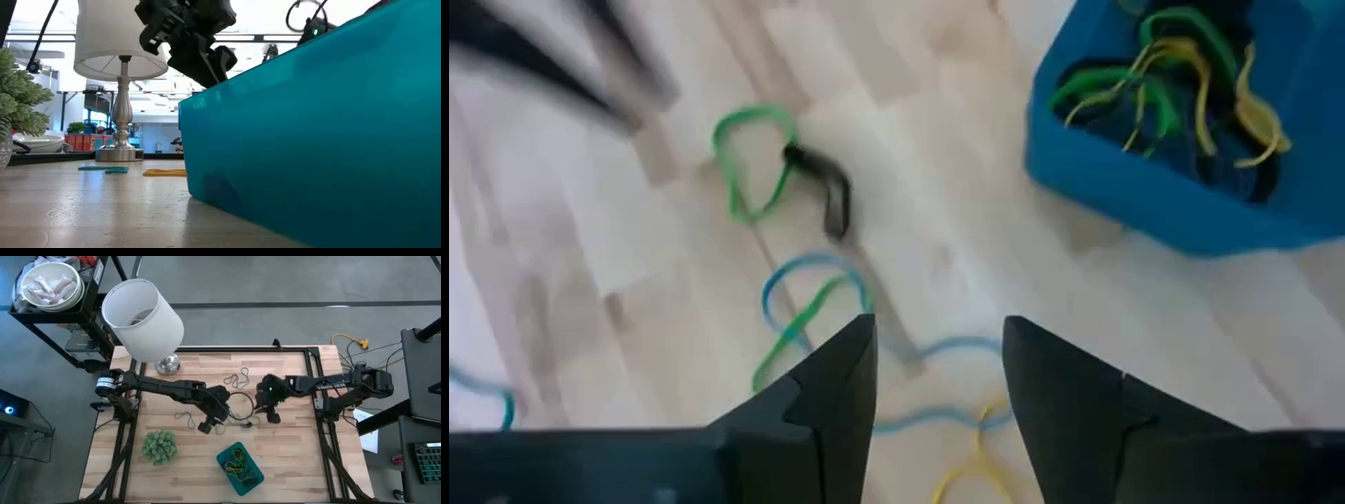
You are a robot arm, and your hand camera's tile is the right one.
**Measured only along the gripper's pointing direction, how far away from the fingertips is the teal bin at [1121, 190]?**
92 millimetres

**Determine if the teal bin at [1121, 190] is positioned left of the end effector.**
Nope

